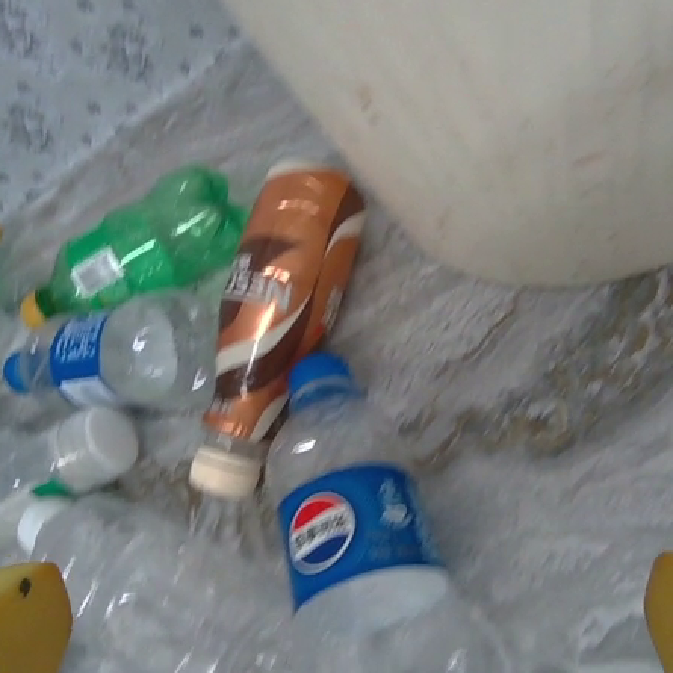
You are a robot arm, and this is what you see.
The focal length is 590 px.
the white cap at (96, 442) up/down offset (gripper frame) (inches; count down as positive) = +3.7
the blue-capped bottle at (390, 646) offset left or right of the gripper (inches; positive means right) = +0.6
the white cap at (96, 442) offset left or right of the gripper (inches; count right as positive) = -5.2
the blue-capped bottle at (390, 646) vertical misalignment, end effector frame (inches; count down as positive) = +5.1
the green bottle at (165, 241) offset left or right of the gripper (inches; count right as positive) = -4.2
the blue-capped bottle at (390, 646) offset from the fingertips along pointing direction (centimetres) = 9.5
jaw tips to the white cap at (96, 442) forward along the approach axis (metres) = 0.189
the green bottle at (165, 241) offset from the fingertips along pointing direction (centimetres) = 26.7
